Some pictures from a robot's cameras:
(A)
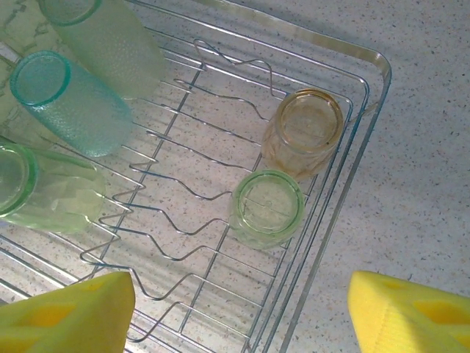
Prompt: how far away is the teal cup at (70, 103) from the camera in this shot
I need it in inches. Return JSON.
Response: {"estimate_in": 9.6}

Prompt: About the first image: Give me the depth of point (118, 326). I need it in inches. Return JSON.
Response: {"estimate_in": 3.3}

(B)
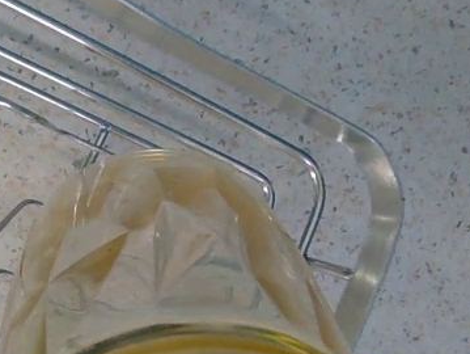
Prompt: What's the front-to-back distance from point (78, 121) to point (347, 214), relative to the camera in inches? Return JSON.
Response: {"estimate_in": 1.6}

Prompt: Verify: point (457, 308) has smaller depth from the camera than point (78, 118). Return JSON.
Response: {"estimate": false}

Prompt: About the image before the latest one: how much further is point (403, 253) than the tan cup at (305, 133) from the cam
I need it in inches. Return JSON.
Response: {"estimate_in": 2.7}

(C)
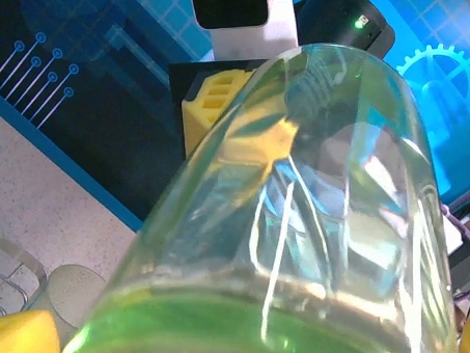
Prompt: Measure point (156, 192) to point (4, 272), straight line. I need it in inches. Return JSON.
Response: {"estimate_in": 13.2}

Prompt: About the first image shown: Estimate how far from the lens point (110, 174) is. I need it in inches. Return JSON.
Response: {"estimate_in": 13.8}

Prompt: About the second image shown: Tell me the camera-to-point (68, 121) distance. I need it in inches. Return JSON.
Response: {"estimate_in": 8.8}

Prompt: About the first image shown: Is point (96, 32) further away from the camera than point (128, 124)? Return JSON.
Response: {"estimate": false}

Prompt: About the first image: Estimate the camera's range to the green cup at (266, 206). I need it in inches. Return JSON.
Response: {"estimate_in": 8.7}

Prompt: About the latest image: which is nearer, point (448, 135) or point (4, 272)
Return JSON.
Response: {"estimate": "point (4, 272)"}

